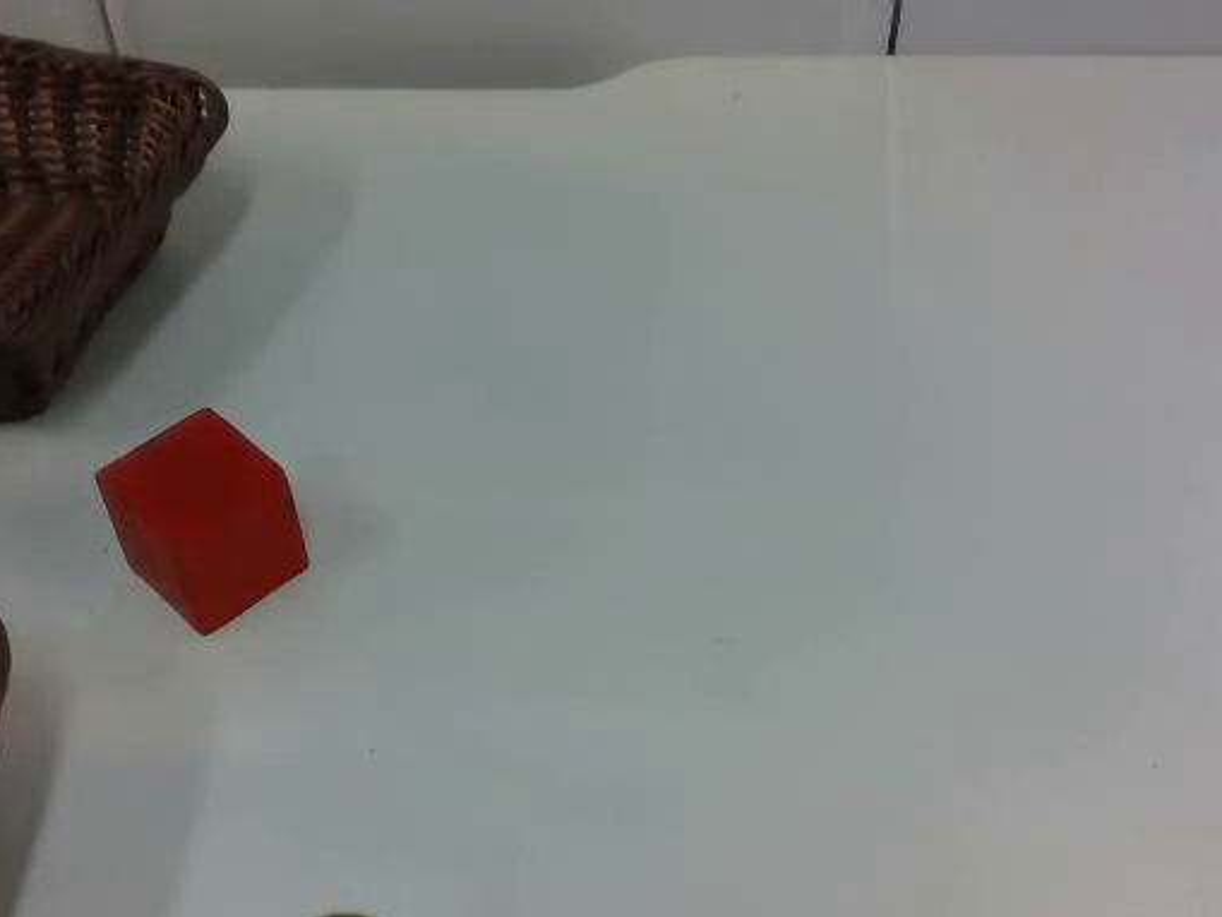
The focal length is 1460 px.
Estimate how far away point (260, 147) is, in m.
0.711
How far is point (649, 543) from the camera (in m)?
0.521
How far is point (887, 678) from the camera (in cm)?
47.5
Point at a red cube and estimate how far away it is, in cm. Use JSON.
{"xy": [200, 502], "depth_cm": 48.7}
